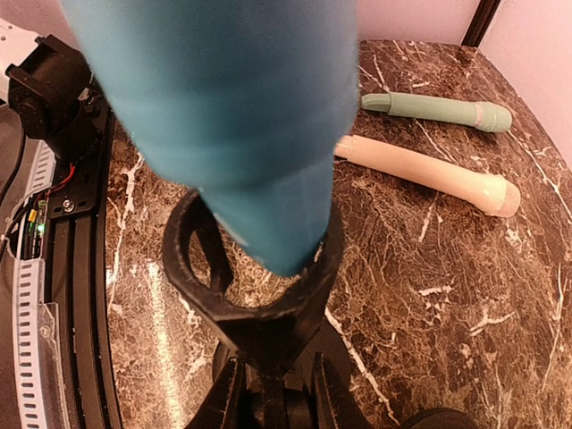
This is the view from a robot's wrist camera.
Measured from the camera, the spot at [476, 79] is 43.9 cm away.
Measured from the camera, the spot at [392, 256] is 28.7 cm away.
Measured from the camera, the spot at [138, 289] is 26.3 cm away.
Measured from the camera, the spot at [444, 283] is 27.4 cm away.
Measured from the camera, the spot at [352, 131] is 35.8 cm away.
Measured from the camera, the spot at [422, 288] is 27.2 cm away.
